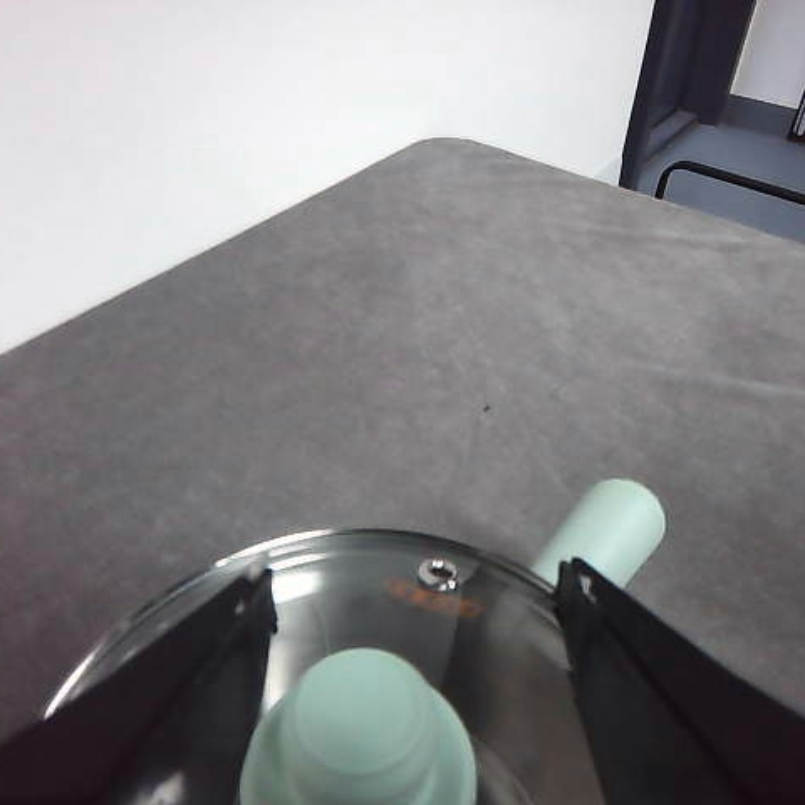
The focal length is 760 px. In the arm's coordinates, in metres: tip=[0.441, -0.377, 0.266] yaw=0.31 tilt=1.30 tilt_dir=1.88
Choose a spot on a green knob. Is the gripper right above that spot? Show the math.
Green knob: pixel (356, 738)
Going straight down, the gripper lands at: (425, 733)
Gap right in the image ≈ -0.013 m
Gap up in the image ≈ -0.002 m
Image right, in the arm's axes = (cos(yaw), sin(yaw)) = (cos(0.31), sin(0.31)) = (0.952, 0.305)
Image up, in the arm's axes = (-sin(yaw), cos(yaw)) = (-0.305, 0.952)
Move = gap right * image right + gap up * image up = -0.013 * (0.952, 0.305) + (-0.002) * (-0.305, 0.952) = (-0.012, -0.006) m
New position = tip + move = (0.441, -0.377) + (-0.012, -0.006) = (0.429, -0.383) m
Distance to move = sqrt((-0.012)^2 + (-0.006)^2) = 0.013 m
Lined up (within 0.02 m)? 0.013 < 0.02, so yes
